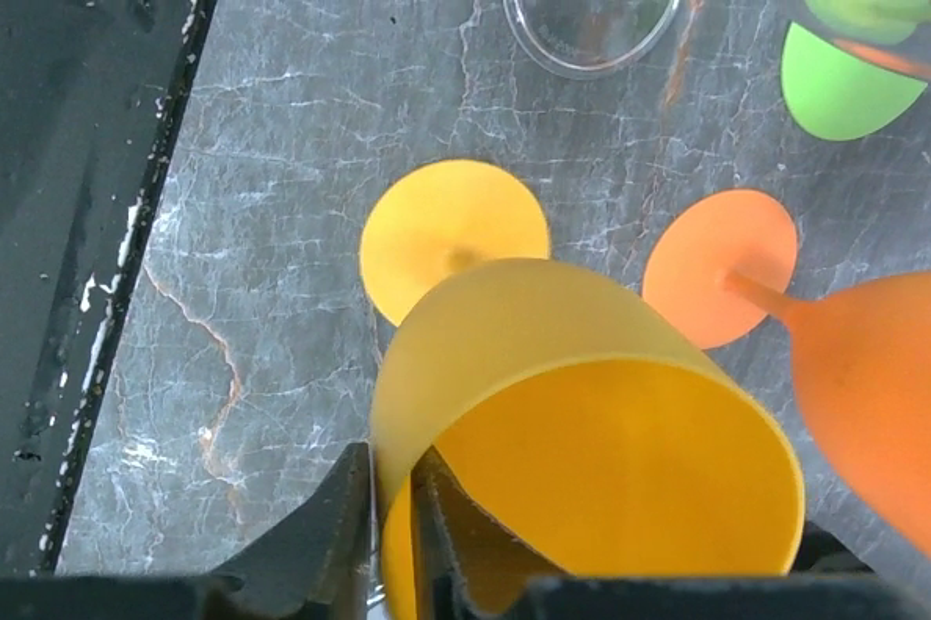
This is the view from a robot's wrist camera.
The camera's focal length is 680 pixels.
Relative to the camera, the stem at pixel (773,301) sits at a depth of 0.263 meters.
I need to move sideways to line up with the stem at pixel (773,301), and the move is 0.148 meters to the right.
